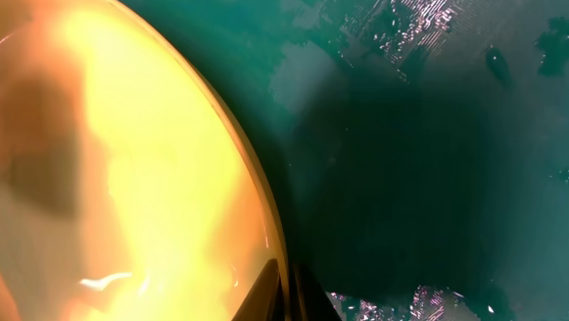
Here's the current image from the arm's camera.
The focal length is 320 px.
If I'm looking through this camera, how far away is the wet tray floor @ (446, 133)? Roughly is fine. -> About 8 centimetres
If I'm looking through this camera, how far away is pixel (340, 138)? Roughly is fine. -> About 9 centimetres
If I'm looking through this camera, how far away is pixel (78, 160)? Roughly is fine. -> About 12 centimetres
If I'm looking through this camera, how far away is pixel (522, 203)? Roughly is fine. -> About 8 centimetres
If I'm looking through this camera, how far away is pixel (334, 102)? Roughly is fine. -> About 9 centimetres
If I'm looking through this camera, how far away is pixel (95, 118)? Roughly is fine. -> About 11 centimetres
